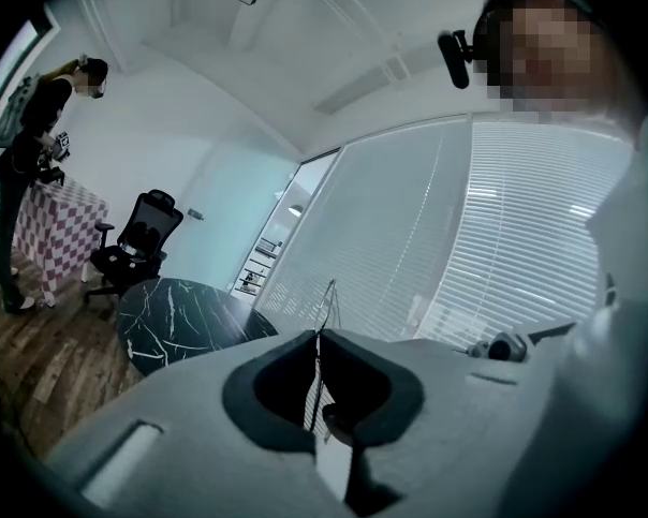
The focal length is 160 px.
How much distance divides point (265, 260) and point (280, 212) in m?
0.737

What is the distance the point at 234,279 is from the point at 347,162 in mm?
2072

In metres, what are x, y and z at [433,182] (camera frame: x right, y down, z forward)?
(0.552, -0.375, 0.679)

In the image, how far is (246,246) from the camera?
2137mm

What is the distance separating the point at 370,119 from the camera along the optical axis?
1.286 meters

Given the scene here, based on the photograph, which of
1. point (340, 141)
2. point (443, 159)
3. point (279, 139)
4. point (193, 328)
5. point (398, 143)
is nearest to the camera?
point (193, 328)

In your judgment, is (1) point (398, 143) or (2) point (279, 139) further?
(2) point (279, 139)

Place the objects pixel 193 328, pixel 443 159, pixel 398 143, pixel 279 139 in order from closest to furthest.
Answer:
pixel 193 328 < pixel 443 159 < pixel 398 143 < pixel 279 139

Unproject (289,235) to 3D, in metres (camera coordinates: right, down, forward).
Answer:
(-0.319, -0.217, 1.453)

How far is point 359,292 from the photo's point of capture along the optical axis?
757 millimetres

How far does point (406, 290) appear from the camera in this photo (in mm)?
611

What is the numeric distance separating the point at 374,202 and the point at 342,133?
4.217 feet

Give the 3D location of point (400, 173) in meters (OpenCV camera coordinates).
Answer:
(0.461, -0.508, 0.849)

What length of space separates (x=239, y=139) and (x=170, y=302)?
2148 mm

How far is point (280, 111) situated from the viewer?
6.011ft

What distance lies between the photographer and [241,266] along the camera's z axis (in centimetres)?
216.3

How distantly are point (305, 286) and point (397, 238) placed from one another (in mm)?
637

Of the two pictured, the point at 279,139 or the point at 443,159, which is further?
the point at 279,139

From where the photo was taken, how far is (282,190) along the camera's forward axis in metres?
2.228

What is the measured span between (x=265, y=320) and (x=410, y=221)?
1032 millimetres

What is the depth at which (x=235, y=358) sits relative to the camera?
0.064 meters

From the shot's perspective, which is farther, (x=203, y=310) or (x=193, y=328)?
(x=203, y=310)

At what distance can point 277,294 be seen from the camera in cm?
124.8
